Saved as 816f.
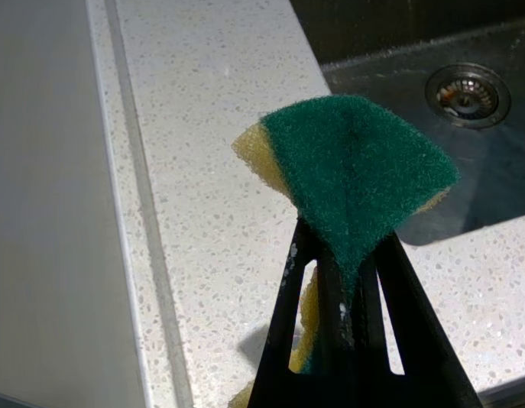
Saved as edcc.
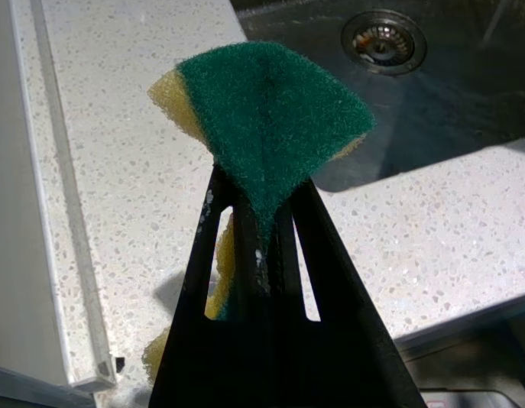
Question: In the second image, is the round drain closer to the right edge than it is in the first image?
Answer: no

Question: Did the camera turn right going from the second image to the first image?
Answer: no

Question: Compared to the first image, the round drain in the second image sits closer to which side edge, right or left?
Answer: left

